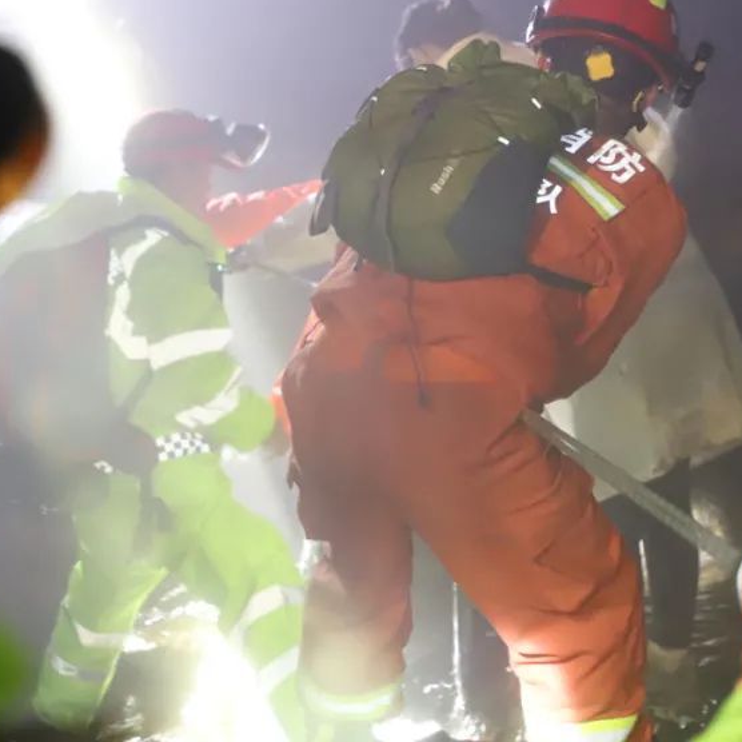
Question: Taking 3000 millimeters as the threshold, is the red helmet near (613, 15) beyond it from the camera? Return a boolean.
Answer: False

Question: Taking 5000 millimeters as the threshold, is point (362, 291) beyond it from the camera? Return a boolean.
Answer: False

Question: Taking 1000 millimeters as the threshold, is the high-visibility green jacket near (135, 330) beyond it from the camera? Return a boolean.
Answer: True

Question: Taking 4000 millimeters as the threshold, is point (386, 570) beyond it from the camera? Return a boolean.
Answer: False

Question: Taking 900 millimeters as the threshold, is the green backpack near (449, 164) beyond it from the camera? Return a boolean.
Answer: True

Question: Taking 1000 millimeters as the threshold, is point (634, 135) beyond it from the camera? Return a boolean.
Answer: True

